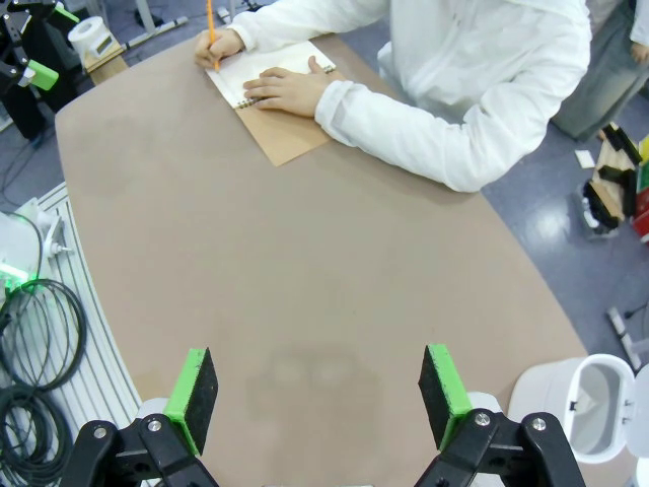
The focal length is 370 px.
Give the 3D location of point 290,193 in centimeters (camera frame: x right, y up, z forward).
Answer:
(-5.1, 8.7, 53.9)

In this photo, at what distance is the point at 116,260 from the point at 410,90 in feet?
1.978

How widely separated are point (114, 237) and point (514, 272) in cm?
61.6

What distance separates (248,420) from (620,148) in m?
2.596

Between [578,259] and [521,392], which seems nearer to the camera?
[521,392]

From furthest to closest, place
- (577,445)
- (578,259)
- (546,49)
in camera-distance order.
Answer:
1. (578,259)
2. (546,49)
3. (577,445)

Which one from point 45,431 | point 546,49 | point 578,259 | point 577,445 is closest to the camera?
point 577,445

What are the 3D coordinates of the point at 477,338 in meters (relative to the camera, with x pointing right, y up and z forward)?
(0.213, -0.121, 0.480)

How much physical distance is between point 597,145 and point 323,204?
221.6cm

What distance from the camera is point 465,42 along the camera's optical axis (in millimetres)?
491

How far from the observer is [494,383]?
1.509 feet

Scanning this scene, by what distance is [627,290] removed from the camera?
1479mm

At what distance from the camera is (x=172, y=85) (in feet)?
1.996

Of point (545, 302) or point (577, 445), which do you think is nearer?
point (577, 445)

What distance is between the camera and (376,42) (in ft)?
6.219

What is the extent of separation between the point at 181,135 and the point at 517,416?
2.191ft

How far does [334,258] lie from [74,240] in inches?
22.06

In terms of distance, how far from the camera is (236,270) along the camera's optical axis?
49.5 cm

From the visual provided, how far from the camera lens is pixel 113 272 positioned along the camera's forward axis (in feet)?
1.580

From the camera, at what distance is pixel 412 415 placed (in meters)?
0.441

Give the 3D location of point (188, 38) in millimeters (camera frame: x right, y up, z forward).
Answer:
(-836, 1305, 1879)

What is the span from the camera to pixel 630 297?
1468 mm

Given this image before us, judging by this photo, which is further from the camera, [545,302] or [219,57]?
[219,57]
